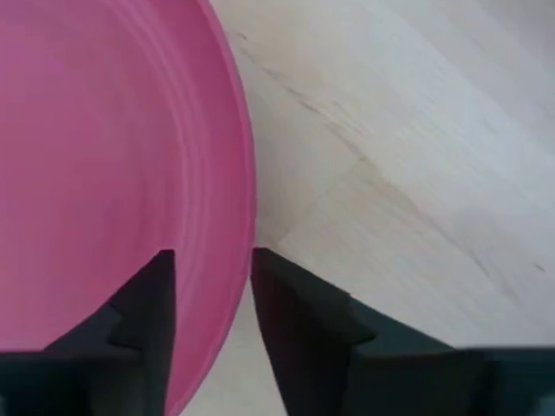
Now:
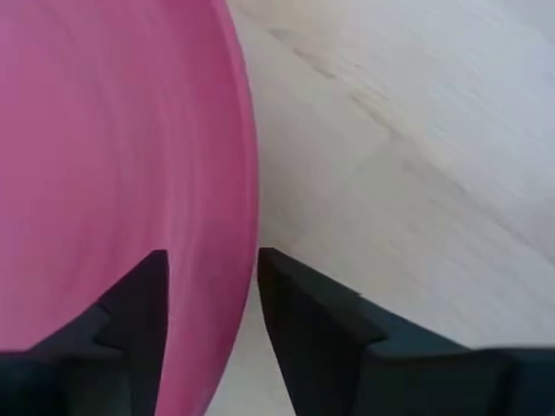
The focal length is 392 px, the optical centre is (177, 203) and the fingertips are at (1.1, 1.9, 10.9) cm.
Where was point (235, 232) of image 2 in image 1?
[236, 231]
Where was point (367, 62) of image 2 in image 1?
[343, 101]
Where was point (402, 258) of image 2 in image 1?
[364, 255]
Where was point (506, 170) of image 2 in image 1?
[444, 188]
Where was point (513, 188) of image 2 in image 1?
[447, 201]
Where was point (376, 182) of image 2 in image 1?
[346, 195]
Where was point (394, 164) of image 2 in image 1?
[361, 182]
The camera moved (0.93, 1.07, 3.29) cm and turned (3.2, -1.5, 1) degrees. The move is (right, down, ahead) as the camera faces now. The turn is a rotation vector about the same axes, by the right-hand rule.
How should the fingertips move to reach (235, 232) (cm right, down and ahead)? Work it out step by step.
Same point in image 1: (236, 231)
Lens distortion: small
Corrected for the turn = (236, 231) rotated by (-3.2, 1.5, -1) degrees = (248, 252)
Shift in y = 252 - 232 = 20 px
Pixels from centre = 252 - 203 = 49 px
Depth = (focal length * move down - pixels from centre * move ahead) / shift = (392 * 1.07 - 49 * 3.29) / 20 = (419.44 - 161.21) / 20 = 258.23 / 20 = 12.9 cm
Right of the camera = (x - centre x) * depth / focal length = (235 - 177) * 12.9 / 392 = 1.9 cm
Down from the camera = (y - centre y) * depth / focal length = (232 - 203) * 12.9 / 392 = 1.0 cm
Offset = (right, down, depth) - fingertips = (1.9, 1.0, 12.9) - (1.1, 1.9, 10.9) = (0.8, -0.9, 2.0) cm
Between the fingers? no
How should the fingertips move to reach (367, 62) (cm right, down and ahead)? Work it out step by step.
Same point in image 1: (343, 101)
Lens distortion: small
Corrected for the turn = (343, 101) rotated by (-3.2, 1.5, -1) degrees = (351, 120)
Shift in y = 120 - 62 = 58 px
Pixels from centre = 120 - 203 = -83 px
Depth = (focal length * move down - pixels from centre * move ahead) / shift = (392 * 1.07 - (-83) * 3.29) / 58 = (419.44 - (-273.07)) / 58 = 692.51 / 58 = 11.9 cm
Right of the camera = (x - centre x) * depth / focal length = (367 - 177) * 11.9 / 392 = 5.8 cm
Down from the camera = (y - centre y) * depth / focal length = (62 - 203) * 11.9 / 392 = -4.3 cm
Offset = (right, down, depth) - fingertips = (5.8, -4.3, 11.9) - (1.1, 1.9, 10.9) = (4.7, -6.2, 1.0) cm
Between the fingers? no
